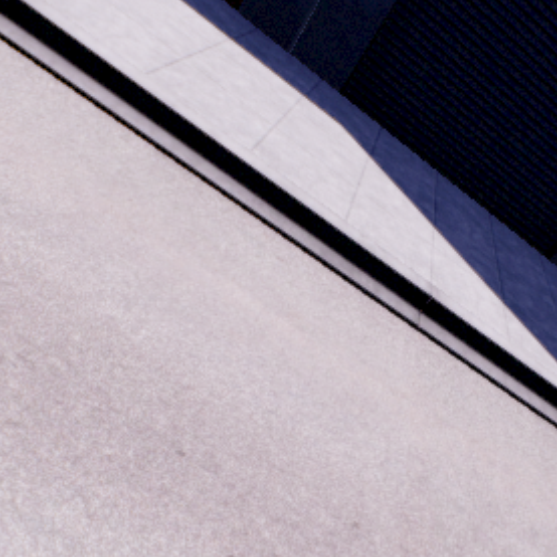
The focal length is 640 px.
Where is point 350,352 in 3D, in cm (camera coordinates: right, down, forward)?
(68, 71, 596)

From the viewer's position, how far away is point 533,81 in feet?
38.3

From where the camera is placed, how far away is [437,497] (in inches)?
193

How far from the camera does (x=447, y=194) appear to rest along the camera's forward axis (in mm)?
11336

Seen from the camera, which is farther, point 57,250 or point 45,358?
point 57,250

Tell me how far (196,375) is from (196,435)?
22.5 inches

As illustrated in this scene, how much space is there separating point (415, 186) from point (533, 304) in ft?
8.68

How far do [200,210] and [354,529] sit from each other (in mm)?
3505

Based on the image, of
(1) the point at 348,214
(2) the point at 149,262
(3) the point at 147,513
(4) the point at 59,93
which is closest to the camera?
(3) the point at 147,513

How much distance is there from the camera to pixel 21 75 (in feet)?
21.7

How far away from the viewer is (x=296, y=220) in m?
7.37

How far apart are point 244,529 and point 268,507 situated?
28 cm

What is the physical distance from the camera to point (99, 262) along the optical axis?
16.5 feet

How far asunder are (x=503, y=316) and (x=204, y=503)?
5806 millimetres

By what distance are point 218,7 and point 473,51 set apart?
4235mm

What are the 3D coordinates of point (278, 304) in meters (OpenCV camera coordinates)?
(0.02, 0.27, 5.93)

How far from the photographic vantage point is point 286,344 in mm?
5485

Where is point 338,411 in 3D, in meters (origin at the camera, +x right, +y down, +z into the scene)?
(0.49, 1.09, 5.13)

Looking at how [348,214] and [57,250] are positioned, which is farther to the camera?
[348,214]

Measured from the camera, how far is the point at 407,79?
39.9 ft

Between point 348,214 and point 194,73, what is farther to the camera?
point 194,73

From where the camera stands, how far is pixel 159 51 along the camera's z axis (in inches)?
328

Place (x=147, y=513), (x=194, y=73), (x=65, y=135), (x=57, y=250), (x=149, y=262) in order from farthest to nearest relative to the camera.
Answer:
(x=194, y=73), (x=65, y=135), (x=149, y=262), (x=57, y=250), (x=147, y=513)
